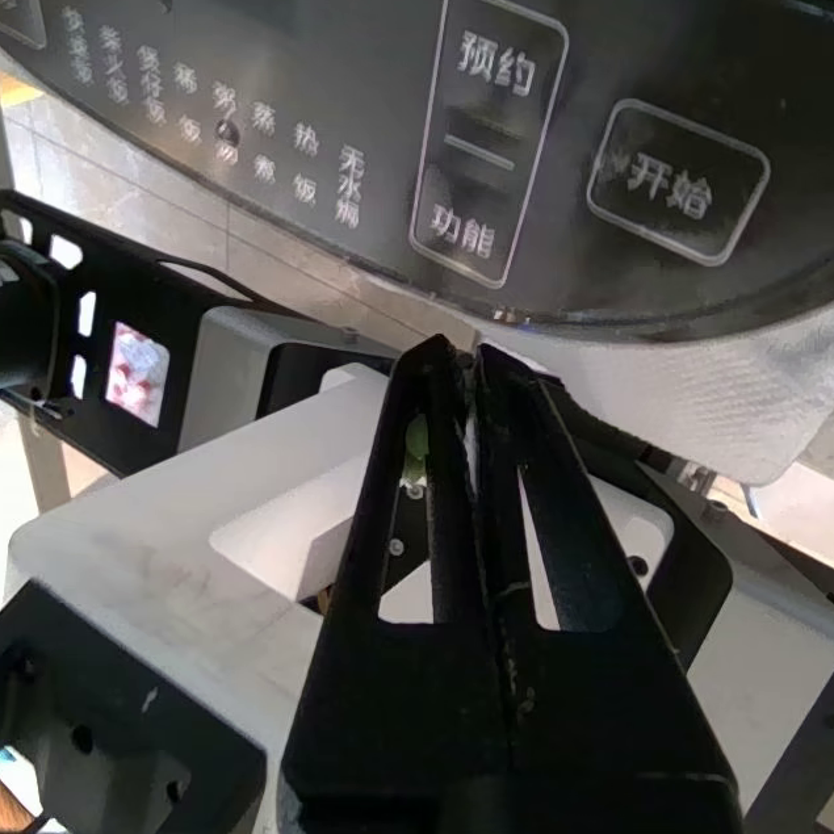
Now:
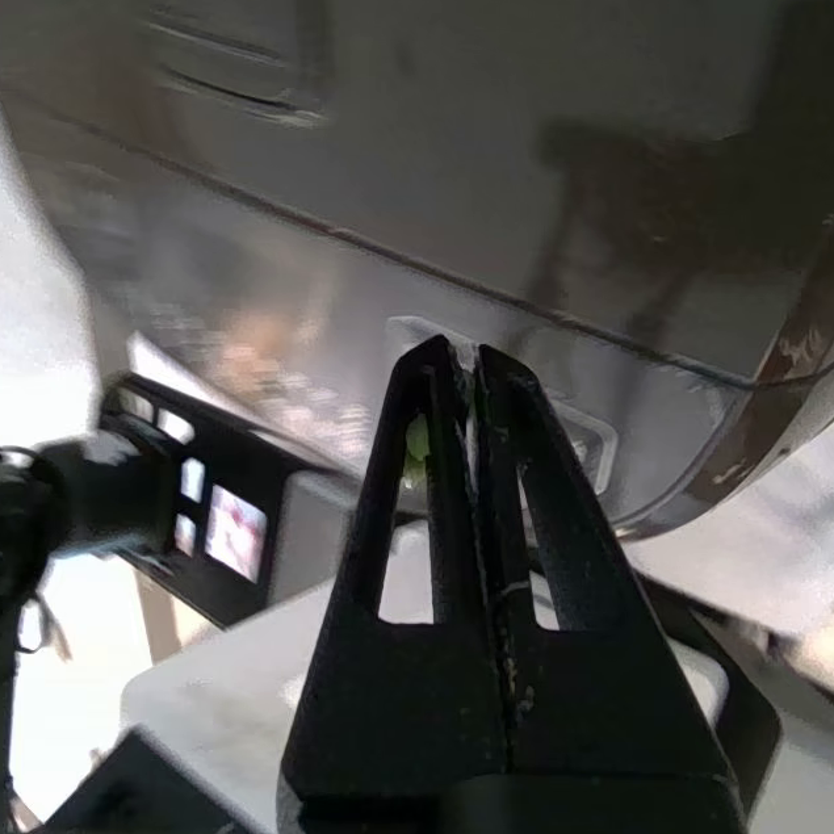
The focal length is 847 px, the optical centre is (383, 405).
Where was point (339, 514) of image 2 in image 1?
[258, 353]
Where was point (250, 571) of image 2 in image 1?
[152, 417]
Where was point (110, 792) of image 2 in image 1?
[9, 652]
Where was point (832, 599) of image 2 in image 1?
[801, 446]
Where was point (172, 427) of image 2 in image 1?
[62, 253]
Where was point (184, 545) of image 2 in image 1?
[76, 387]
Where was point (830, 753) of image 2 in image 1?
[781, 603]
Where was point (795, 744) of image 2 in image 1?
[745, 593]
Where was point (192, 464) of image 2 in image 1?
[88, 297]
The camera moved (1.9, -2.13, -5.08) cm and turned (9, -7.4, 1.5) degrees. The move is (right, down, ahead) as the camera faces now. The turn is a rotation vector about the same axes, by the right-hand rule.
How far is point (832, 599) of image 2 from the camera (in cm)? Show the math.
Match in image 1: (801, 446)
Lens distortion: small
Without the rotation = (801, 446) rotated by (-9, 7.4, -1.5) degrees = (961, 577)
Parallax in x = 961 − 832 = 129 px
Pixels from centre = 961 − 383 = 578 px
Depth = (focal length × move right − pixels from centre × move ahead) ÷ parallax = (847 × 1.9 − 578 × (-5.08)) ÷ 129 = (1609.3 − (-2936.24)) ÷ 129 = 4545.54 ÷ 129 = 35.2 cm
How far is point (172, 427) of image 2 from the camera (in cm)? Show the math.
Match in image 1: (62, 253)
Lens distortion: small
Without the rotation = (62, 253) rotated by (-9, 7.4, -1.5) degrees = (184, 398)
Parallax in y = 398 − 427 = -29 px
Pixels from centre = 398 − 405 = -7 px
Depth = (focal length × move down − pixels from centre × move ahead) ÷ parallax = (847 × (-2.13) − (-7) × (-5.08)) ÷ (-29) = (-1804.11 − 35.56) ÷ (-29) = -1839.67 ÷ (-29) = 63.4 cm
